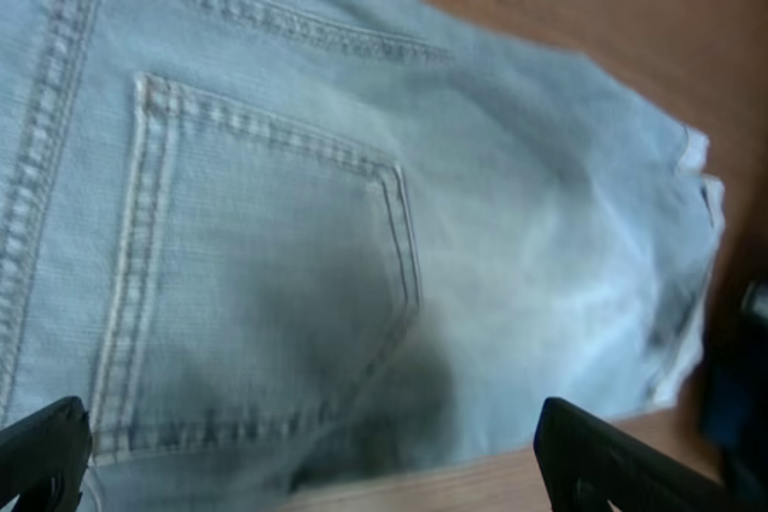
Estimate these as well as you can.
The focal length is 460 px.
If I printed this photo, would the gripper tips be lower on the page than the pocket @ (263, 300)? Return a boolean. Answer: true
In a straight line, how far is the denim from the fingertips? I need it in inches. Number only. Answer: 4.2
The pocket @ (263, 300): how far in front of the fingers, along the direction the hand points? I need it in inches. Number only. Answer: 3.5
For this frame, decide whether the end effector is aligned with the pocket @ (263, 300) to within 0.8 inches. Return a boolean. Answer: false
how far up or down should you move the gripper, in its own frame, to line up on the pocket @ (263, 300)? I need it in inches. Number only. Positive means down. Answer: 1.0
